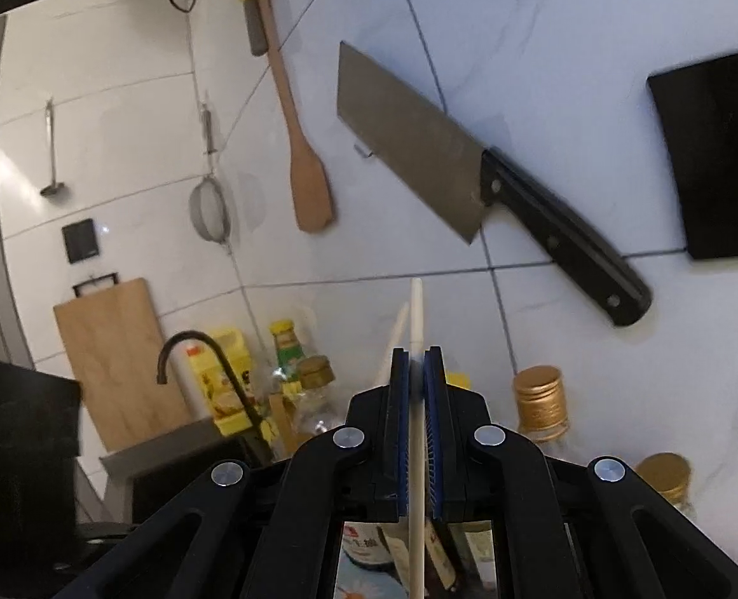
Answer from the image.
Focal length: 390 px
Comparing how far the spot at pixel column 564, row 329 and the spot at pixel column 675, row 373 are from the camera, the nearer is the spot at pixel column 675, row 373.
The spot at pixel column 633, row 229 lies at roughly 6.4 inches from the camera.
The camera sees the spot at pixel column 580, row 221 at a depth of 7.1 inches.
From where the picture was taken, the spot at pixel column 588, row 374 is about 8.6 inches away.
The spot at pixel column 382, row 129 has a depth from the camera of 11.3 inches.
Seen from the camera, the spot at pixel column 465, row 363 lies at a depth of 12.5 inches.
